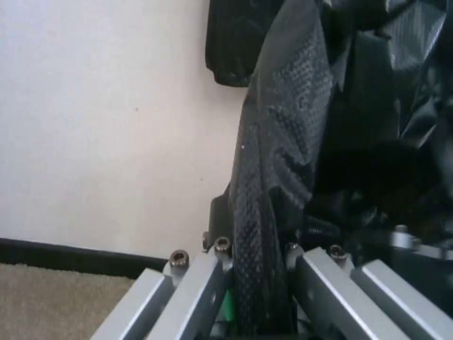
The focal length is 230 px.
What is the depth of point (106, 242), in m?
0.53
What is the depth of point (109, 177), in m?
0.46
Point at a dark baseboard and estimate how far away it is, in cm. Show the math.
Position in the image: (51, 256)
Edge pixels: (80, 272), (83, 249)
Apparent size = √((83 − 80)² + (272 − 249)²) = 23 px
Physical size ≈ 5.2 cm
Distance = focal length × physical size / apparent size = 230 × 5.2 / 23 = 52.0 cm
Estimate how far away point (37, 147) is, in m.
0.41
